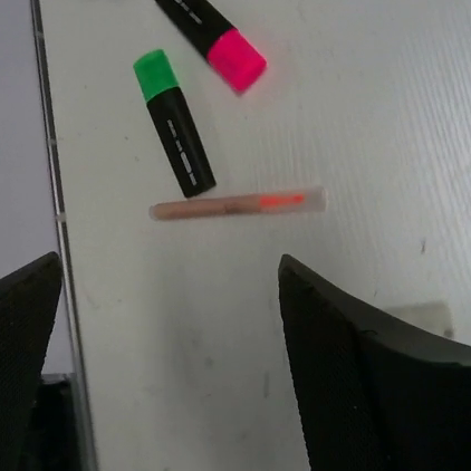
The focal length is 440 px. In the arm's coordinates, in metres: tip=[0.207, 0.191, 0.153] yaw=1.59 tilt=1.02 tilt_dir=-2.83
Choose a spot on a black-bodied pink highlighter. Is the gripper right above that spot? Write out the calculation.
Black-bodied pink highlighter: pixel (214, 37)
Going straight down, the gripper lands at: (271, 257)
Error right in the picture ~ -0.032 m
Error up in the picture ~ 0.142 m
Picture right, in the arm's axes = (cos(yaw), sin(yaw)) = (cos(1.59), sin(1.59)) = (-0.019, 1.000)
Picture up, in the arm's axes = (-sin(yaw), cos(yaw)) = (-1.000, -0.019)
Move = error right * picture right + error up * picture up = -0.032 * (-0.019, 1.000) + 0.142 * (-1.000, -0.019) = (-0.141, -0.035) m
Target = tip + move = (0.207, 0.191) + (-0.141, -0.035) = (0.066, 0.156) m
Length of the move = sqrt((-0.141)**2 + (-0.035)**2) = 0.145 m
Lined up (within 0.02 m)? 0.145 >= 0.02, so no
